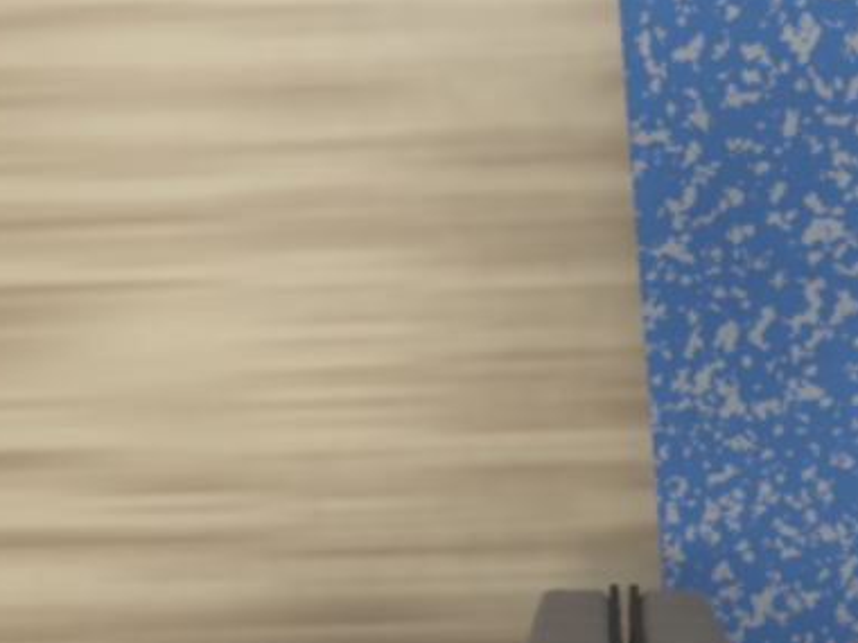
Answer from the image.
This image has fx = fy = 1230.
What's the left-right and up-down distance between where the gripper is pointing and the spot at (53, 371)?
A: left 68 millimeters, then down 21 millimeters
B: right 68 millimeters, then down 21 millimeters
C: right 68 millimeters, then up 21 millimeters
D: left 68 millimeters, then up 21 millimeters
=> D
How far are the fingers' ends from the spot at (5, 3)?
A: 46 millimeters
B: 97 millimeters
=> B
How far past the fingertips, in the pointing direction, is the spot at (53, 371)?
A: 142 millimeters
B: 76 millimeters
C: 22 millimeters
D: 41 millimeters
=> C
